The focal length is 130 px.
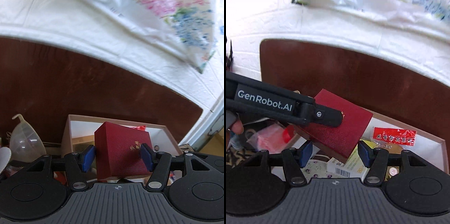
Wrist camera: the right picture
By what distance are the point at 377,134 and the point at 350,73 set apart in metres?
0.152

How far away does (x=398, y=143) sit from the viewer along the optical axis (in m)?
0.262

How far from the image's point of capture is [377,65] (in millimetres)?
239

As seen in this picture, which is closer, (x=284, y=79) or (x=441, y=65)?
(x=441, y=65)

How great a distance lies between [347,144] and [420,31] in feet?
0.794

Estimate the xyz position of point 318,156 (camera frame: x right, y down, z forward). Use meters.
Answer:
(-0.040, 0.090, 0.246)

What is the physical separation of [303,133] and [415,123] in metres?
0.249

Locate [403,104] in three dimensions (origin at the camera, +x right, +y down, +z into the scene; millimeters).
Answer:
(141, -17, 254)

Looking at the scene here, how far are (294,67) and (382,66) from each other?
0.754 ft

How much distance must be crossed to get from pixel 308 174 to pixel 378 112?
0.660 ft

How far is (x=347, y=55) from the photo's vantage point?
0.255 meters

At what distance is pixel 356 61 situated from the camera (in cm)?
25.3

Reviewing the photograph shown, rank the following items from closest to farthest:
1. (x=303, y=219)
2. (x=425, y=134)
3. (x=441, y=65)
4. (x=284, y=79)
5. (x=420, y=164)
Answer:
(x=303, y=219)
(x=420, y=164)
(x=441, y=65)
(x=425, y=134)
(x=284, y=79)

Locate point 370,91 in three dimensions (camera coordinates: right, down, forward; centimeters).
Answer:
(7.0, -4.5, 27.4)

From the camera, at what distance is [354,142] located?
0.123 meters

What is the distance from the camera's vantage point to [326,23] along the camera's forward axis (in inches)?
9.84

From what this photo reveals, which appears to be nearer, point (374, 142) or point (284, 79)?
point (374, 142)

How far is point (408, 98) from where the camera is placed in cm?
24.2

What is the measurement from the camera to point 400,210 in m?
0.034

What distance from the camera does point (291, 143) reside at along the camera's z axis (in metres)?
0.205

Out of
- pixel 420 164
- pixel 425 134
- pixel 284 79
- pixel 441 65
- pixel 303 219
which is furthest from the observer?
pixel 284 79

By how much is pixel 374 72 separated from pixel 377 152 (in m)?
0.196
